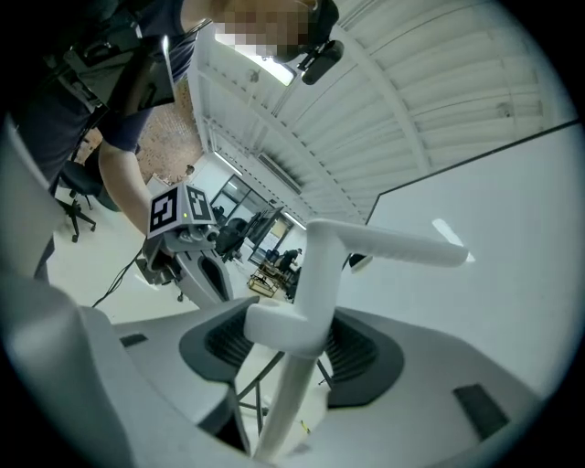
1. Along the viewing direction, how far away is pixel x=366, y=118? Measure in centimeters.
About 124.3cm.
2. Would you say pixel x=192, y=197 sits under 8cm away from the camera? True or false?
False.
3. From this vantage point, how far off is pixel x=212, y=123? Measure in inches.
About 114.2in.
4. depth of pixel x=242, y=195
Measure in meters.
About 4.673m.
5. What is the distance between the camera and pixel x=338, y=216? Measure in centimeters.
About 381.2cm.
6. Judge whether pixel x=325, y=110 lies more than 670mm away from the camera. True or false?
True.
